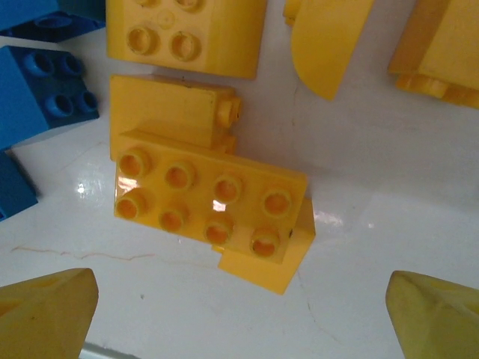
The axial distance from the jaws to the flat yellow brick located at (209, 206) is 15 millimeters.
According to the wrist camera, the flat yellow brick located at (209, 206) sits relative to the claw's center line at 20 millimeters up.
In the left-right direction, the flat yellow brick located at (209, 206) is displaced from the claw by 11 millimeters left.
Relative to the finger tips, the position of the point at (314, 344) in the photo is lower.
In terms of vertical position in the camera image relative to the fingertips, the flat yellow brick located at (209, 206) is further up.
